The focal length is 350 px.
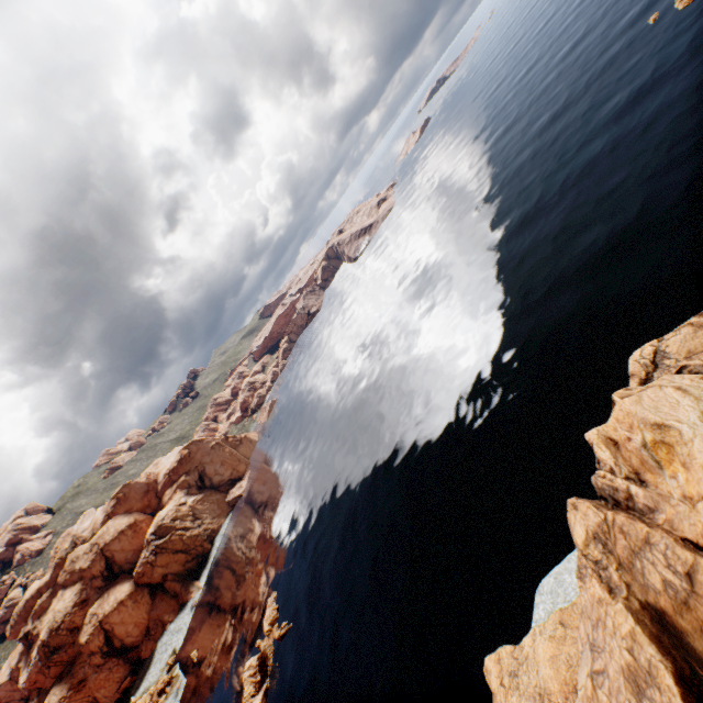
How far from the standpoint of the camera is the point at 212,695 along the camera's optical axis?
174 feet

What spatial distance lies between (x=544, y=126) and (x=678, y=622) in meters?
80.4

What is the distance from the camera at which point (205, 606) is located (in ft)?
245

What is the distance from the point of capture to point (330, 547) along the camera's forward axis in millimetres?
48844

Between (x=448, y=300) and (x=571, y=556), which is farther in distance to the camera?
(x=448, y=300)

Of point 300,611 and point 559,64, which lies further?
point 559,64

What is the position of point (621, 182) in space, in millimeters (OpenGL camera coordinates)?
(31239, 19532, -40719)

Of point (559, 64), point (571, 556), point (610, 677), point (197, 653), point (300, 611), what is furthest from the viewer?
point (559, 64)

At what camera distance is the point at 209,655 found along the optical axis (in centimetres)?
6116

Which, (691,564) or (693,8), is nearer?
(691,564)

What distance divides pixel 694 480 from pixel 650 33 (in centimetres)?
7668

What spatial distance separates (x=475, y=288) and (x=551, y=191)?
17.4 m

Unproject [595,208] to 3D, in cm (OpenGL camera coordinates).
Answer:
(2916, 1710, -4194)

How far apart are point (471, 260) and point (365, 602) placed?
172ft

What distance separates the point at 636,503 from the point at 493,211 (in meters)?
62.9

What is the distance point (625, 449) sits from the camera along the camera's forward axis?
12.9m

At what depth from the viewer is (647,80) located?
47.3 m

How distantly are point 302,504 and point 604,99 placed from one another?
270ft

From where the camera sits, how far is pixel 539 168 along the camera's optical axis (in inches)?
2322

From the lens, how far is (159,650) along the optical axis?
78.1m

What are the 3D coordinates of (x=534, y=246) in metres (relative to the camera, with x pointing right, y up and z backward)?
(24.96, 14.32, -47.97)

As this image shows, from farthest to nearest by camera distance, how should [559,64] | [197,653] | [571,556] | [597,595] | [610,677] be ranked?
[559,64] > [197,653] > [571,556] > [597,595] > [610,677]

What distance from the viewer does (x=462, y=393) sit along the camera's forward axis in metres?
43.4
